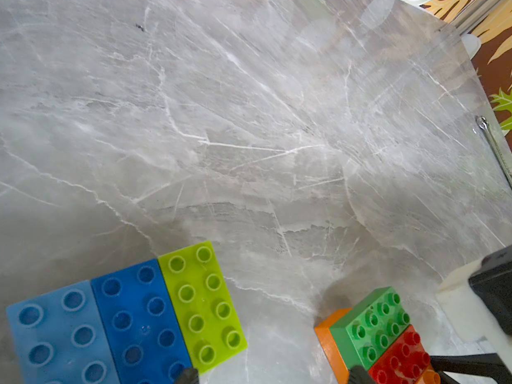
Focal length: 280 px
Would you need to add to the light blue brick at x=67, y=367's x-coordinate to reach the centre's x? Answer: yes
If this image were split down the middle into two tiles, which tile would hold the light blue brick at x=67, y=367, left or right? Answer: left
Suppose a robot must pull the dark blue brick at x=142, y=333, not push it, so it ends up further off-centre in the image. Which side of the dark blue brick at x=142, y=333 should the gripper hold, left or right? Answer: left
